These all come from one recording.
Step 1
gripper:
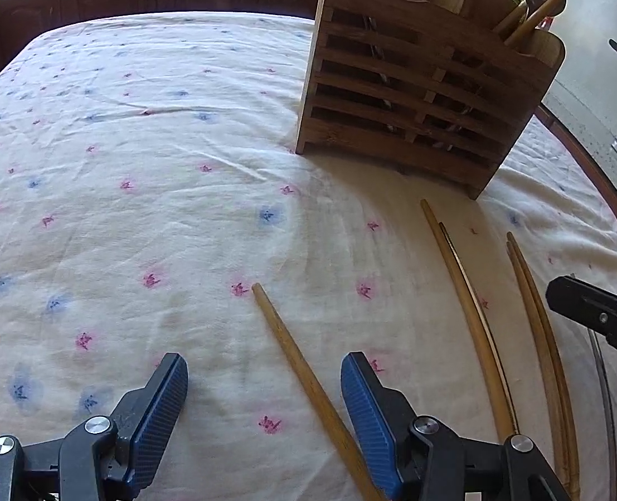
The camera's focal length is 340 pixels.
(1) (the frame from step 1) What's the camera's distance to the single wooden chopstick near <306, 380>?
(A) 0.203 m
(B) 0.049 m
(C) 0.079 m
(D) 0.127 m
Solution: (D)
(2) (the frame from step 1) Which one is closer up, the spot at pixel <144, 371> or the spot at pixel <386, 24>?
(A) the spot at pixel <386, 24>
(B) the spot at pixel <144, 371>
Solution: (B)
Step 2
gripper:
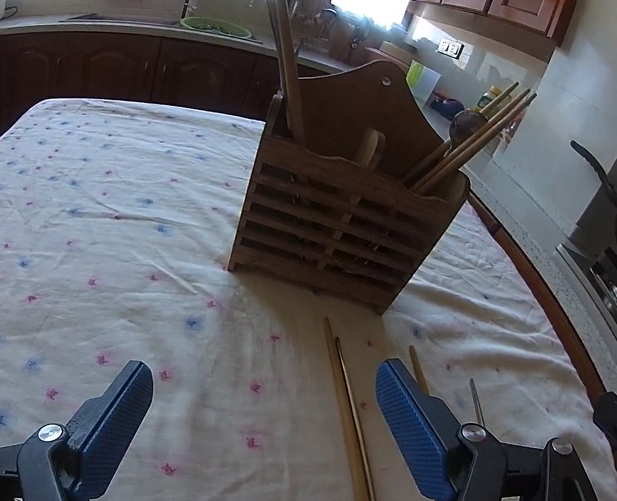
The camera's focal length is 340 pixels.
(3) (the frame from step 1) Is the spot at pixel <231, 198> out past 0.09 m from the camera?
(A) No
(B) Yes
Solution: (B)
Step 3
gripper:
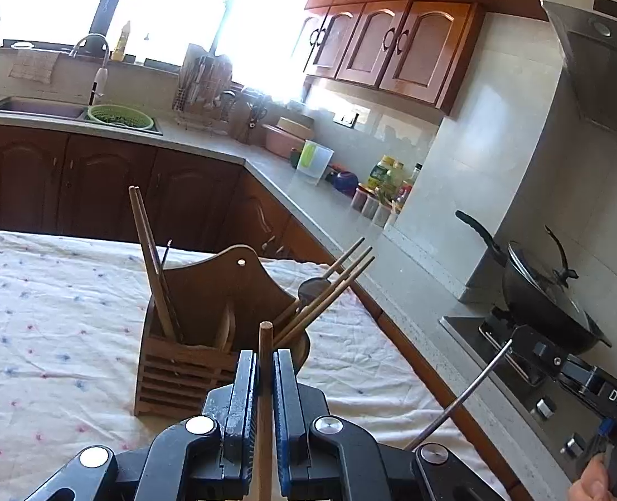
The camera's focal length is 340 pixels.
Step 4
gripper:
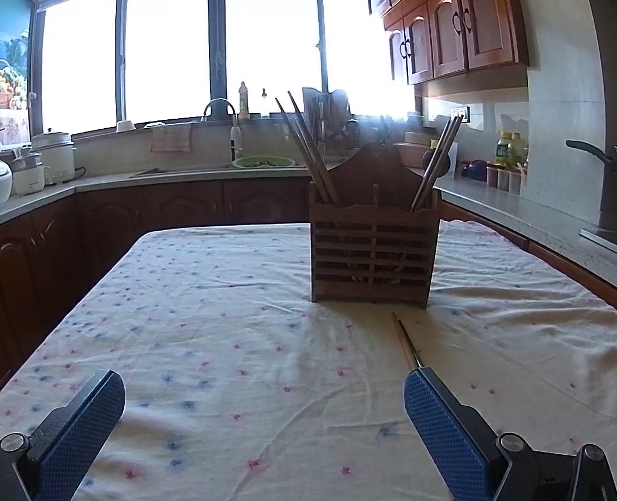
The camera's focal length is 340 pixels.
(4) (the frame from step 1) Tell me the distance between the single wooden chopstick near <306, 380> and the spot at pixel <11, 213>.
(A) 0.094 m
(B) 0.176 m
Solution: (B)
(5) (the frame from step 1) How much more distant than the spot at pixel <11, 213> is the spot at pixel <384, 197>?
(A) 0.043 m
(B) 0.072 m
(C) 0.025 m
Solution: (B)
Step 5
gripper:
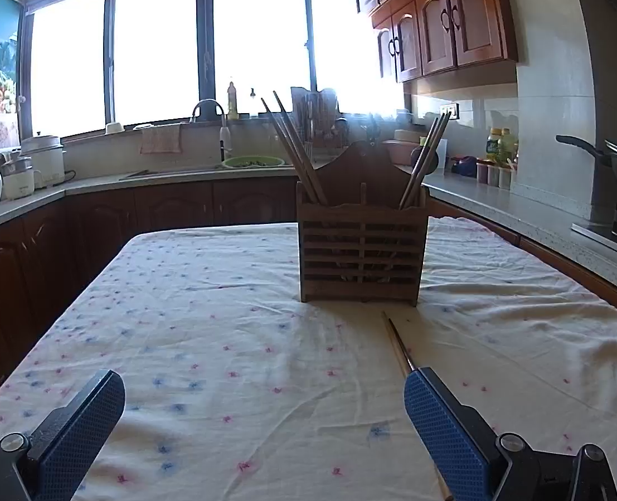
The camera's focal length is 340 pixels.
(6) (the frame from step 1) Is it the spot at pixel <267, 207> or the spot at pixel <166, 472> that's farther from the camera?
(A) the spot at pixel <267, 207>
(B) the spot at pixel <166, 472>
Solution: (A)
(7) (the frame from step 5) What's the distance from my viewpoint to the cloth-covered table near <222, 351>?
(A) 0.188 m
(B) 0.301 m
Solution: (B)
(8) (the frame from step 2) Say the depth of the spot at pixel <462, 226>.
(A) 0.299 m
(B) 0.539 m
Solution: (B)
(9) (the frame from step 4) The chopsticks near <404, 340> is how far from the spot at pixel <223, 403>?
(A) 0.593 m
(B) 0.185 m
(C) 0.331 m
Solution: (B)
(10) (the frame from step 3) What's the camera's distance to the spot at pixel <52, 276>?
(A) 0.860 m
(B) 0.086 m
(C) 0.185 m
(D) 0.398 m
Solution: (D)
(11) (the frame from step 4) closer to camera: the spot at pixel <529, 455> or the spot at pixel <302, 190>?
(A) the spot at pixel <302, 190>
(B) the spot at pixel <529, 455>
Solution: (B)
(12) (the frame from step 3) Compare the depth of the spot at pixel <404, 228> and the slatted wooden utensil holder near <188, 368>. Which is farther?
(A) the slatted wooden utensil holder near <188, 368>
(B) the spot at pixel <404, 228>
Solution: (B)
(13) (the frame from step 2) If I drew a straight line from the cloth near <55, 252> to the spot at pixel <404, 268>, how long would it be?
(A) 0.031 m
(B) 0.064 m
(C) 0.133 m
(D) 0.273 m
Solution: (D)
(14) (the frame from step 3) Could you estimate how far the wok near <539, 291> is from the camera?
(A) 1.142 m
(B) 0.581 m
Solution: (B)
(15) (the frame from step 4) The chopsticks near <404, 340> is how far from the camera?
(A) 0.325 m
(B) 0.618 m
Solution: (A)
